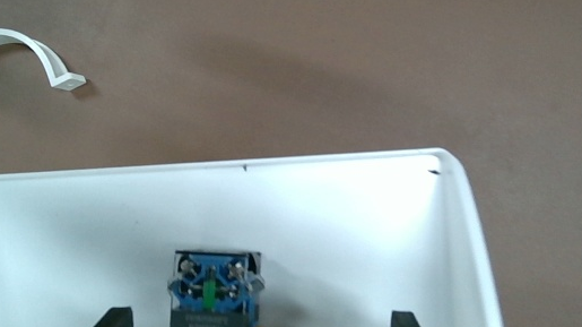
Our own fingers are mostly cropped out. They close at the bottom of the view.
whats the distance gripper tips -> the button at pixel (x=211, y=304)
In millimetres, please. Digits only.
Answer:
35
